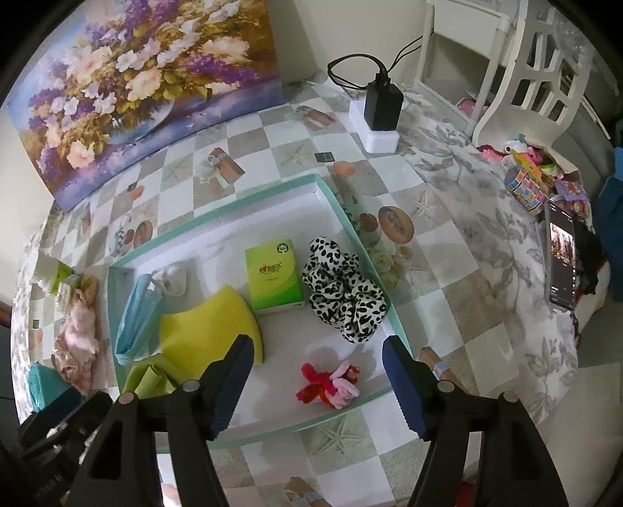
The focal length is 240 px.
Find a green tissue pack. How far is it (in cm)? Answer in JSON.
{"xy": [275, 288], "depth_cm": 21.0}
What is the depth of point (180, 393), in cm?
6.7
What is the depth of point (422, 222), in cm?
25.9
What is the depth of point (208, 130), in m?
0.352
